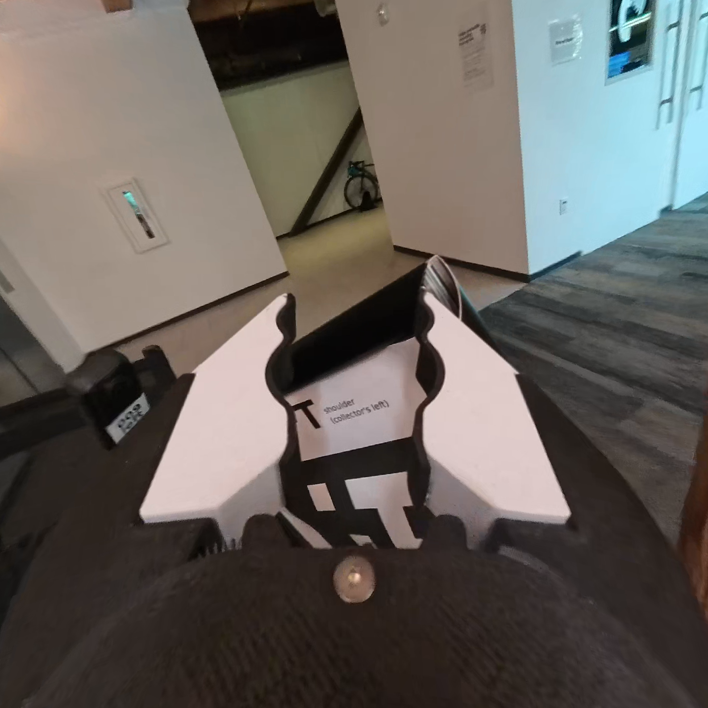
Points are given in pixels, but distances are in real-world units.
### How far is point column 184, row 193 away from point column 621, row 231?
around 4.34 meters

### Camera distance of point column 597, row 518?
around 0.06 meters

### Is point column 440, row 226 more in the foreground than point column 184, row 193? Yes or no?
yes

### Report the point-to-point distance between point column 440, row 226 and point column 597, row 518.
around 3.63 meters

### Compared to point column 567, row 388, how much farther from the lens is point column 621, row 231?
around 1.18 meters

### Work out how far point column 107, row 47 is from point column 567, row 388.
around 4.78 meters

### Point column 107, row 47 is less than 1 meter from camera, true? Yes or no?
no

### Compute the depth of point column 474, row 276 in camera coordinates.
around 3.15 meters

